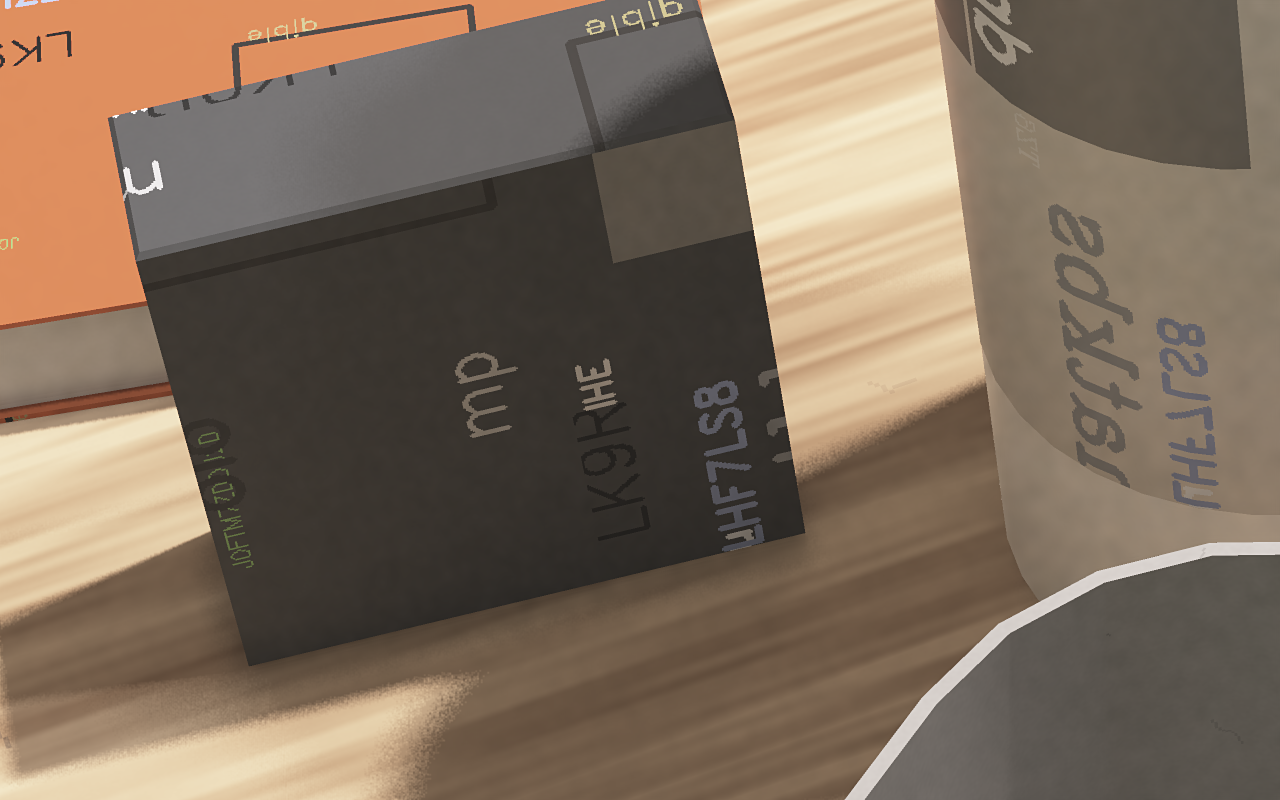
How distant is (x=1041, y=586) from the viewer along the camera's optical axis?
80.3 centimetres

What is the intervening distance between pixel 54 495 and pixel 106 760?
0.05 m

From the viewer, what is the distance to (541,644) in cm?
81.5

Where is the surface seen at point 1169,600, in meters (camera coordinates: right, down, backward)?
(0.064, 0.024, -0.695)

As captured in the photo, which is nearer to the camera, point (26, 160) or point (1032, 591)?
point (1032, 591)

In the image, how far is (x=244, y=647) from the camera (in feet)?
2.68

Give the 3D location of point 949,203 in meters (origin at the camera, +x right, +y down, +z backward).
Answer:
(0.047, -0.030, -0.866)

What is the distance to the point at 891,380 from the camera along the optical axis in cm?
84.2

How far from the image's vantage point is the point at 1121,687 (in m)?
0.70

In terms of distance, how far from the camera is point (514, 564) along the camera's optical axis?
81.4 centimetres

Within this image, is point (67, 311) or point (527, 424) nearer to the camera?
point (527, 424)

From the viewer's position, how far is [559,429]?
79.8 cm

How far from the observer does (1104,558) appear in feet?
2.56

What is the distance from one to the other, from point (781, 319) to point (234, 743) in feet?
0.36

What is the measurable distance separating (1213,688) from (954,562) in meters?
0.11

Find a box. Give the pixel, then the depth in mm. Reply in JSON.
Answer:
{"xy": [463, 321], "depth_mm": 780}
